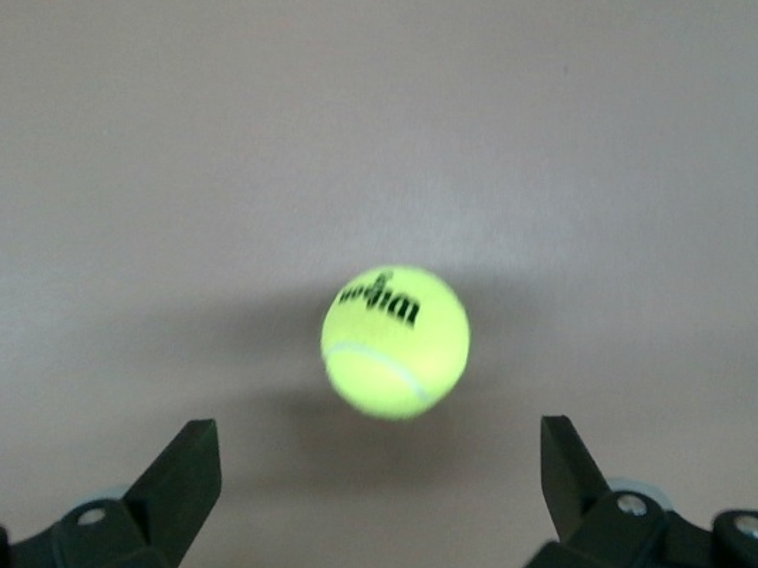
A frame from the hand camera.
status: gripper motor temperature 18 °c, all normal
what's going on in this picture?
a yellow-green wilson tennis ball sits on a plain grey surface, with two black gripper fingers at the bottom corners.
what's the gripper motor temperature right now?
the gripper motor is at 18 °c.
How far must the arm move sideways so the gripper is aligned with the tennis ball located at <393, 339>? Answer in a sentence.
The left-right offset of the tennis ball located at <393, 339> with respect to the end effector is 0.1 centimetres right.
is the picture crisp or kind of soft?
a bit soft and grainy
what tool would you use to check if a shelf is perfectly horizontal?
a spirit level
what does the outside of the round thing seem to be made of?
fuzzy felt
